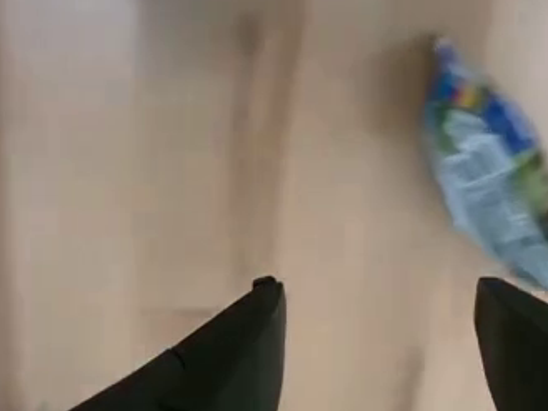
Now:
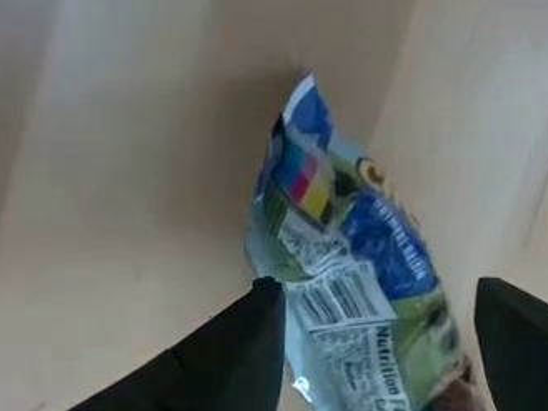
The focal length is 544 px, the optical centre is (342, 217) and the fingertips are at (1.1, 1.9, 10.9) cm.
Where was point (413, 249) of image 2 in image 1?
[526, 124]
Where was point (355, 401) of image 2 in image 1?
[495, 228]
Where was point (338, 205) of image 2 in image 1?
[483, 103]
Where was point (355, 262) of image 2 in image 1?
[490, 136]
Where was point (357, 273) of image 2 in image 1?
[489, 144]
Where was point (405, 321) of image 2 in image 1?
[521, 168]
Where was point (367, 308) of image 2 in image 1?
[497, 165]
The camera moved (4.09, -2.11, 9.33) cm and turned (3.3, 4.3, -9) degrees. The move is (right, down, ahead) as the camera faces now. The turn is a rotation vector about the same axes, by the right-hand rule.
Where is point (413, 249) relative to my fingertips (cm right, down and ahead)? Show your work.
Match in image 1: (526, 124)
Lens distortion: small
Corrected for the turn = (526, 124) rotated by (-3.3, -4.3, 9) degrees = (490, 183)
Shift in x = 490 - 413 = 77 px
Pixels from centre = 490 - 342 = 148 px
Depth = (focal length * move right - pixels from centre * move ahead) / shift = (544 * 4.09 - 148 * 9.33) / 77 = (2224.96 - 1380.84) / 77 = 844.12 / 77 = 11.0 cm
Right of the camera = (x - centre x) * depth / focal length = (413 - 342) * 11.0 / 544 = 1.4 cm
Down from the camera = (y - centre y) * depth / focal length = (249 - 217) * 11.0 / 544 = 0.6 cm
Offset = (right, down, depth) - fingertips = (1.4, 0.6, 11.0) - (1.1, 1.9, 10.9) = (0.3, -1.3, 0.1) cm
Between the fingers? maybe
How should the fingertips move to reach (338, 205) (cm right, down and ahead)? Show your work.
Match in image 1: (483, 103)
Lens distortion: small
Corrected for the turn = (483, 103) rotated by (-3.3, -4.3, 9) degrees = (452, 157)
Shift in x = 452 - 338 = 114 px
Pixels from centre = 452 - 342 = 110 px
Depth = (focal length * move right - pixels from centre * move ahead) / shift = (544 * 4.09 - 110 * 9.33) / 114 = (2224.96 - 1026.3) / 114 = 1198.66 / 114 = 10.5 cm
Right of the camera = (x - centre x) * depth / focal length = (338 - 342) * 10.5 / 544 = -0.1 cm
Down from the camera = (y - centre y) * depth / focal length = (205 - 217) * 10.5 / 544 = -0.2 cm
Offset = (right, down, depth) - fingertips = (-0.1, -0.2, 10.5) - (1.1, 1.9, 10.9) = (-1.2, -2.1, -0.4) cm
Between the fingers? no
